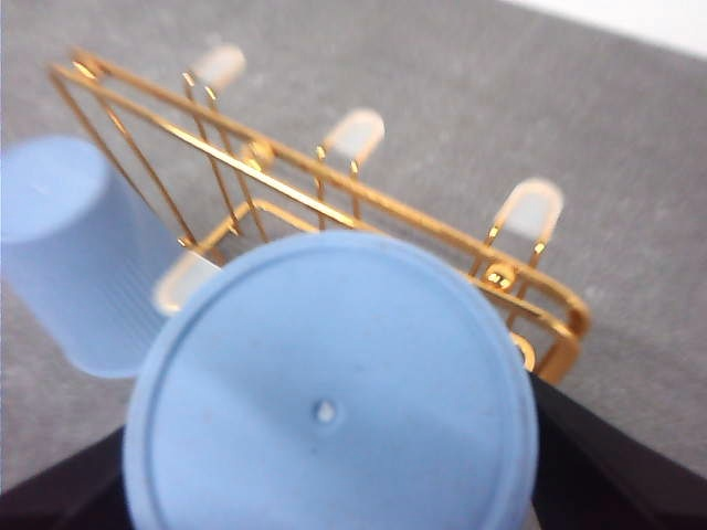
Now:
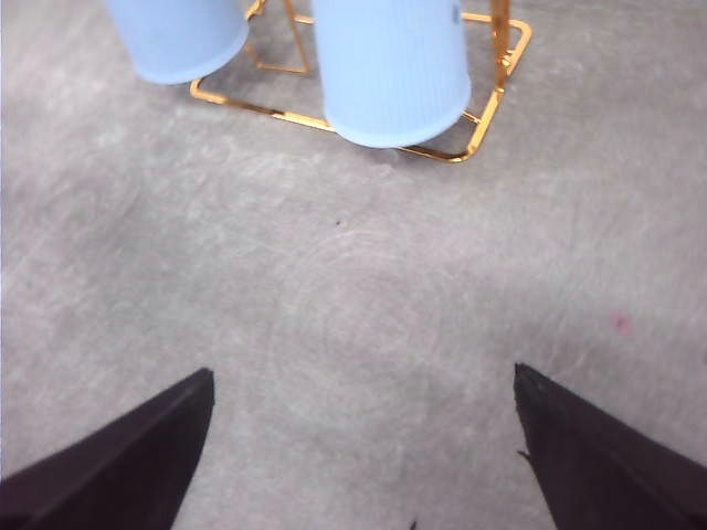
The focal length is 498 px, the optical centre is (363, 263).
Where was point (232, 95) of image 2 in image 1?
hidden
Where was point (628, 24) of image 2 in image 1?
[641, 385]
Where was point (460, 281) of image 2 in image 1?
out of view
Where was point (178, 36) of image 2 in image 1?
[117, 347]
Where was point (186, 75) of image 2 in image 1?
[122, 371]
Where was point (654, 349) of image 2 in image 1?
out of view
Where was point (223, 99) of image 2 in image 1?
hidden
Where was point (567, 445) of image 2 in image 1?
on the gripper
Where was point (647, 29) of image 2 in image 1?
[662, 399]
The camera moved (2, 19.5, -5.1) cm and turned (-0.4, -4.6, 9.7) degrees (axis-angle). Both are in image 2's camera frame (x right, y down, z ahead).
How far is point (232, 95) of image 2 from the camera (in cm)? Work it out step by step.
Match in image 1: hidden, so can't triangulate
Estimated depth ≈ 37.5 cm
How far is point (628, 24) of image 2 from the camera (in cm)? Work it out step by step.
Match in image 1: (641, 385)
Lens distortion: small
With the camera's turn undone = (641, 385) rotated by (0.4, 4.6, -9.7) degrees = (713, 333)
Parallax in y = 333 - 24 = 309 px
Pixels from centre = 333 - 263 = 70 px
Depth = (focal length * move down - pixels from centre * move ahead) / parallax = (498 * 19.5 - 70 * (-5.1)) / 309 = (9711 - (-357)) / 309 = 10068 / 309 = 32.6 cm
